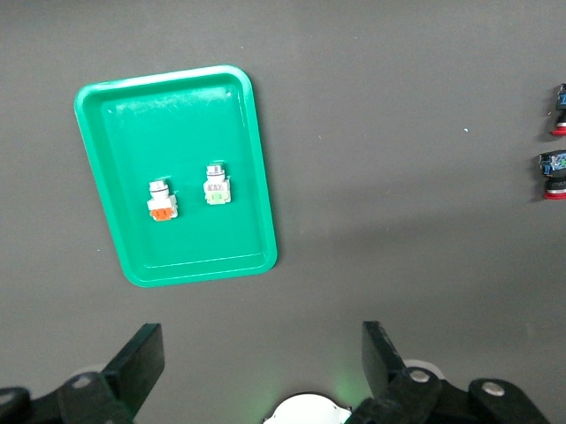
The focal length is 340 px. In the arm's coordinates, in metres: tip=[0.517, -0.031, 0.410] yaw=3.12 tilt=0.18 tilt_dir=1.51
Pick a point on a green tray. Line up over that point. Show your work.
Green tray: at (195, 238)
Where the gripper would land: (280, 186)
Error right in the image ≈ -0.148 m
Error up in the image ≈ -0.087 m
Image right, in the arm's axes = (cos(yaw), sin(yaw)) = (cos(3.12), sin(3.12)) = (-1.000, 0.022)
Image up, in the arm's axes = (-sin(yaw), cos(yaw)) = (-0.022, -1.000)
Move = error right × image right + error up × image up = -0.148 × (-1.000, 0.022) + (-0.087) × (-0.022, -1.000) = (0.150, 0.084) m
Target = tip + move = (0.517, -0.031) + (0.150, 0.084) = (0.667, 0.053) m
Distance to move = √(0.150² + 0.084²) = 0.172 m
Already lined up (within 0.02 m)? 0.172 ≥ 0.02, so no
